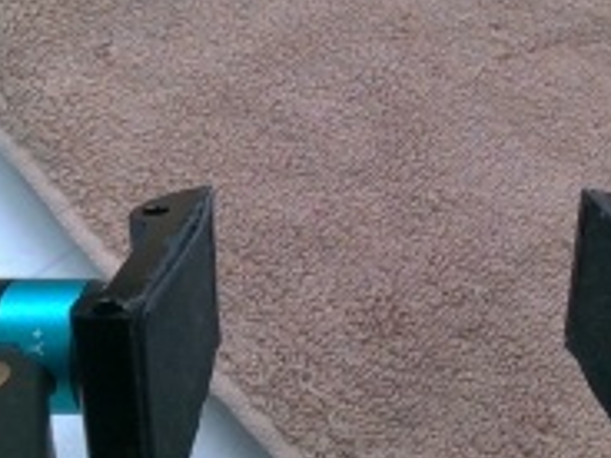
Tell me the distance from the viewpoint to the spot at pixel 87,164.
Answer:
0.185 meters
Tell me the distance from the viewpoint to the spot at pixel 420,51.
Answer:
0.219 meters
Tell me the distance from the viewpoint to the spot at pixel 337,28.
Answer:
0.223 meters
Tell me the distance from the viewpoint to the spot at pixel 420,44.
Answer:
0.220 meters
